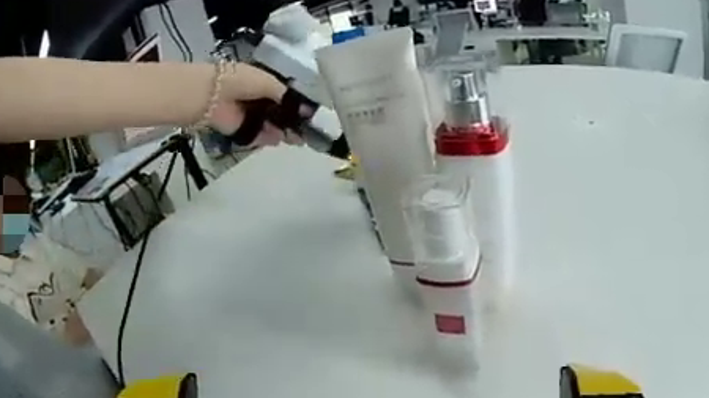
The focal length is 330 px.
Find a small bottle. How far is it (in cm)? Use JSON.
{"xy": [437, 200], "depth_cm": 13.1}
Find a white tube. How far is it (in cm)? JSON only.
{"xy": [371, 71], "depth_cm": 17.2}
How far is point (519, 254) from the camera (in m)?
0.262
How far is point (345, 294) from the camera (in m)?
0.279
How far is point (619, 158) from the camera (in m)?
0.341
